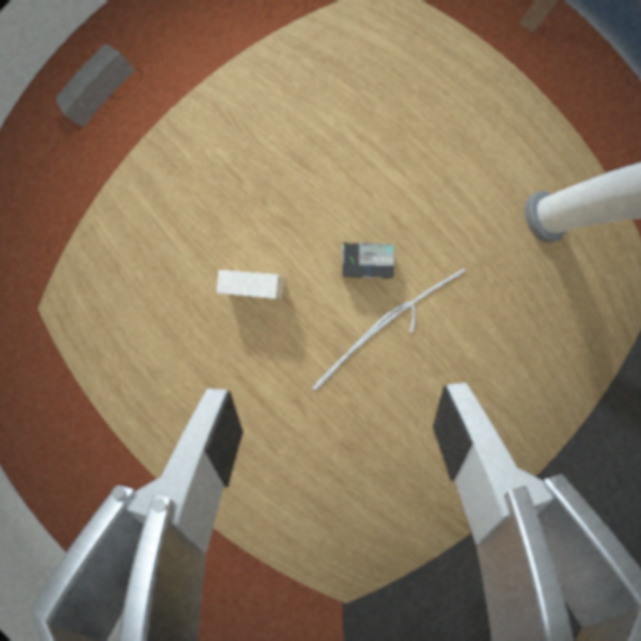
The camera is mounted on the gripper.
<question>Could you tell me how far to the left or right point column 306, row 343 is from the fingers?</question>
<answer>1.6 inches left.</answer>
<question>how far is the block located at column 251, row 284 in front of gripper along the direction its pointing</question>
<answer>10.1 inches.</answer>
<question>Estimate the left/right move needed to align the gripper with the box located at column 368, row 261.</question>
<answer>1.7 inches right.</answer>
